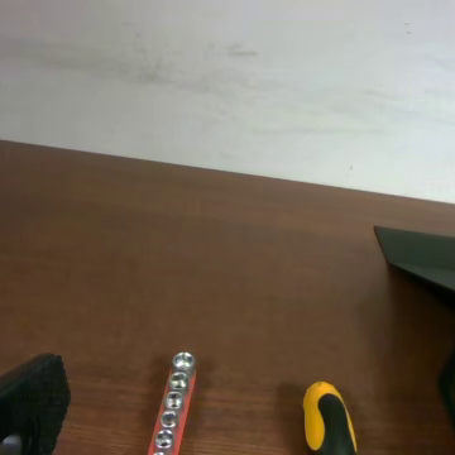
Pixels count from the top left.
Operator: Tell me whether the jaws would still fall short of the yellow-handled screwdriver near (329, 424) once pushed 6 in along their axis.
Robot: No.
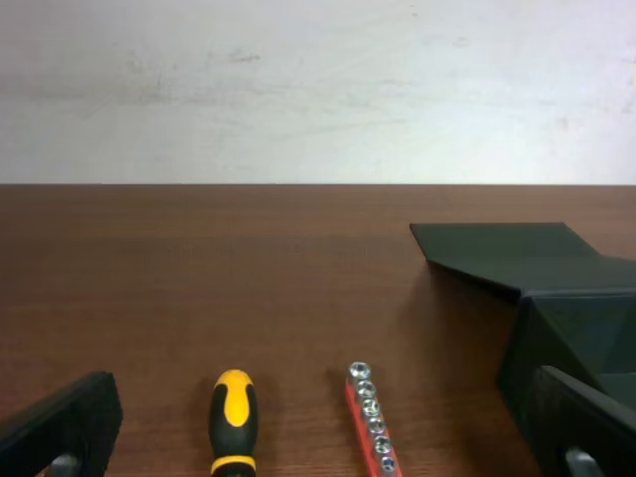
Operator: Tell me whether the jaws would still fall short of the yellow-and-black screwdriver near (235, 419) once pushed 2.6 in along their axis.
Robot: Yes.
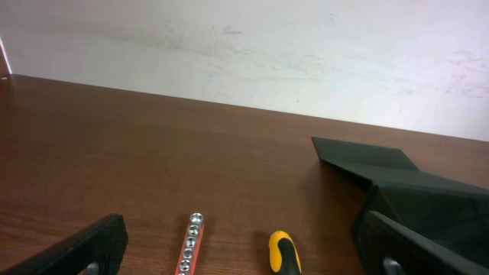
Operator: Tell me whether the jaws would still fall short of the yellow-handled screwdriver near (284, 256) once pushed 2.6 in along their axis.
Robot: Yes.
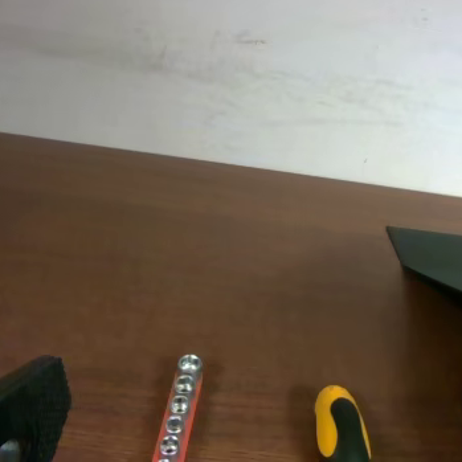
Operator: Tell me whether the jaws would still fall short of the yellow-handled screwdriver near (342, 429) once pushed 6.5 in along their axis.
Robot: No.
